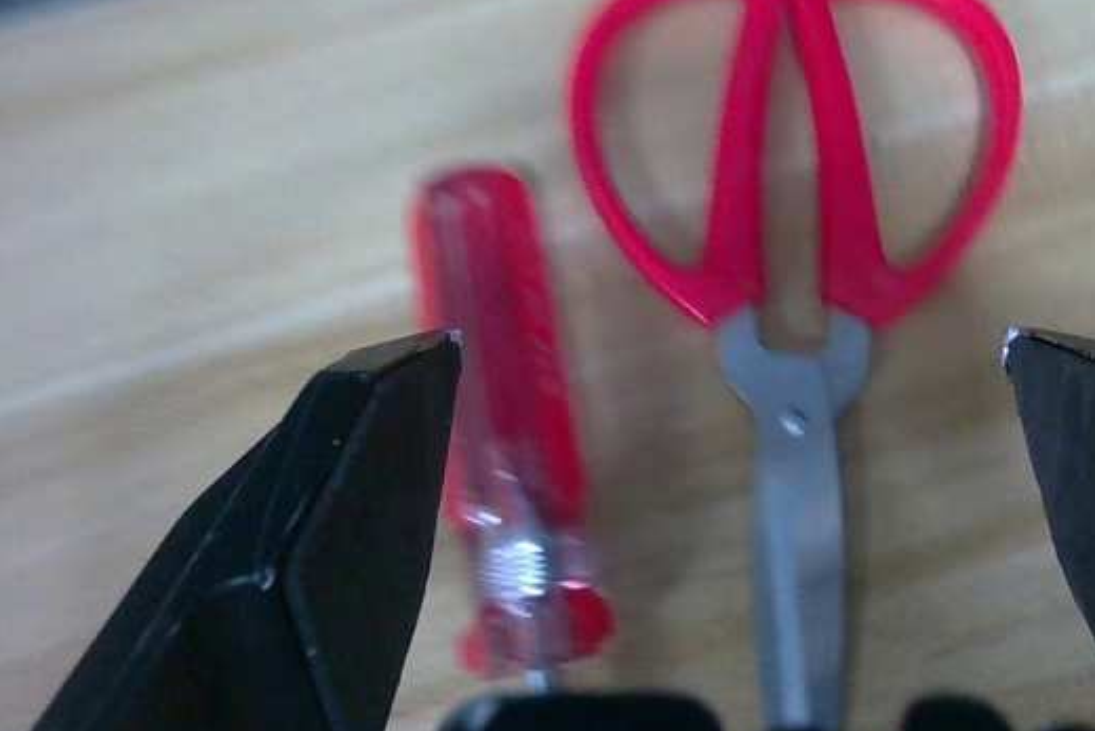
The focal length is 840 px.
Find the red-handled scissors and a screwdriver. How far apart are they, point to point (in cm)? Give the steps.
Red-handled scissors: pixel (845, 178), depth ≈ 15.6 cm
Screwdriver: pixel (498, 388), depth ≈ 13.6 cm
Offset in the image plane ≈ 7.1 cm
Depth offset = 15.6 - 13.6 = 2.0 cm
Straight-line distance = √(offset in the image plane² + depth offset²) = √(7.1² + 2.0²) = 7.4 cm
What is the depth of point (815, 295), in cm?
15.4
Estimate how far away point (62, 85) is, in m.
0.184
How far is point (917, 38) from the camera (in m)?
0.174
